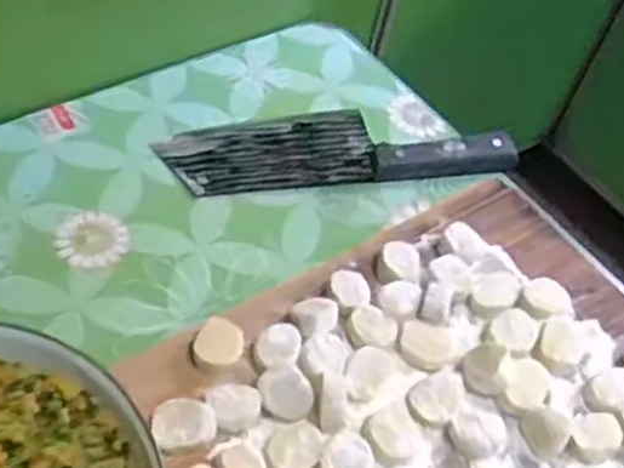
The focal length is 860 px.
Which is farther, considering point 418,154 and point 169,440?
point 418,154

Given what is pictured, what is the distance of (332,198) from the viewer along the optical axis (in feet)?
2.134

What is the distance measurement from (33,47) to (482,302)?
1.787 ft

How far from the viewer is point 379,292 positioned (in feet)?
1.825

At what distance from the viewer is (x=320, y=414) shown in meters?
0.498

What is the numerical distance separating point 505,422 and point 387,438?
8.0 cm

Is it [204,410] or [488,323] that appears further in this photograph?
[488,323]

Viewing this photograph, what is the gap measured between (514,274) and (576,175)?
0.744 meters

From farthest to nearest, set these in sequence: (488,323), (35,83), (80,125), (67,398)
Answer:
(35,83) → (80,125) → (488,323) → (67,398)

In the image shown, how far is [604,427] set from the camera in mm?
522

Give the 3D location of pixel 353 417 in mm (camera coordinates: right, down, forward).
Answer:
(24, 108, 505)

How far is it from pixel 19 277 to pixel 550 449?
1.156 feet

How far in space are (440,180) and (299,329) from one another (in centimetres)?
21.2

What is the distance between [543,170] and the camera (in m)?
1.386

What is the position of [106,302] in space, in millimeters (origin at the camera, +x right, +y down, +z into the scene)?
(-135, 45, 560)

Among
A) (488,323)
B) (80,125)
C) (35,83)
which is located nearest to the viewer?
(488,323)

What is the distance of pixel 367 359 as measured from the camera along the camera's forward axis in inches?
20.68

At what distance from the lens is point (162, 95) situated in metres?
0.691

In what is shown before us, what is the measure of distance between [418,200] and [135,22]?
15.10 inches

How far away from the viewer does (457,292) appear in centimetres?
57.0

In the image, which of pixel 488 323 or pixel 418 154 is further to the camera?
pixel 418 154

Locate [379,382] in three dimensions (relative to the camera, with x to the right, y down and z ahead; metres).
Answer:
(0.041, 0.089, 0.516)

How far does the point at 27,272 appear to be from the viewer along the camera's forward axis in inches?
22.27
